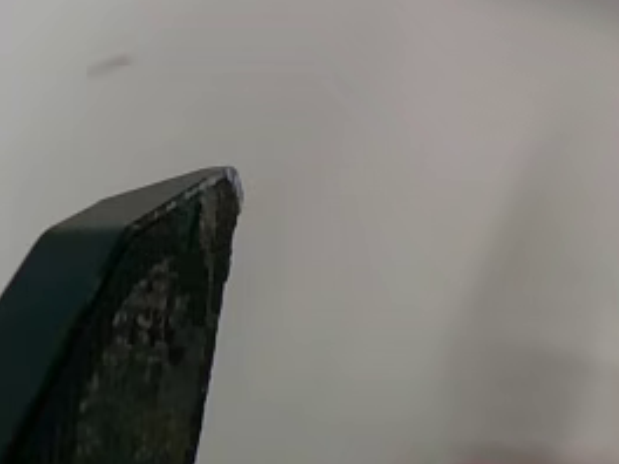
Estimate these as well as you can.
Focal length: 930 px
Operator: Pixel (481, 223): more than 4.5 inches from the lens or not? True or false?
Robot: true
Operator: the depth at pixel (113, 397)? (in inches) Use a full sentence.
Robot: The camera sees pixel (113, 397) at a depth of 2.9 inches.
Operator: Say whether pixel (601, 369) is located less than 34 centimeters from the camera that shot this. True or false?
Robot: true
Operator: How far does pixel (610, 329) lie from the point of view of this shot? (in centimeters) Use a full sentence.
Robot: The distance from the camera to pixel (610, 329) is 17.9 centimeters.
